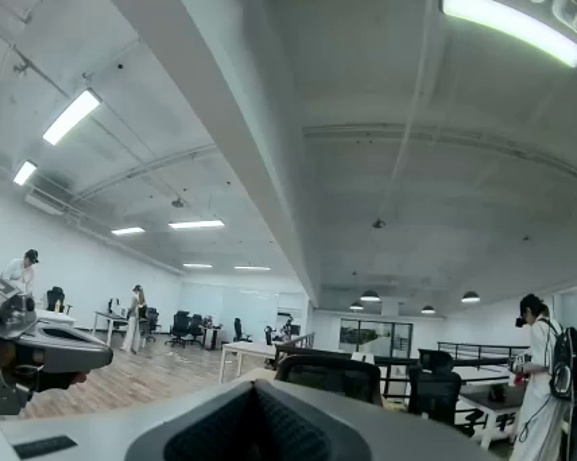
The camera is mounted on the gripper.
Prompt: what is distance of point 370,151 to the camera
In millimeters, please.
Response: 2673 mm

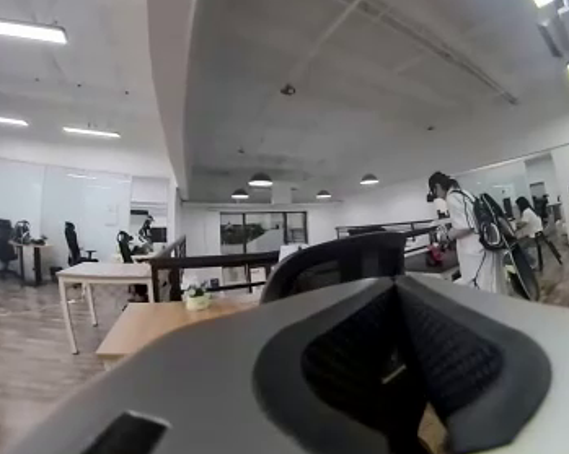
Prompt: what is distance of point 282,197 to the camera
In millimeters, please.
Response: 6146 mm

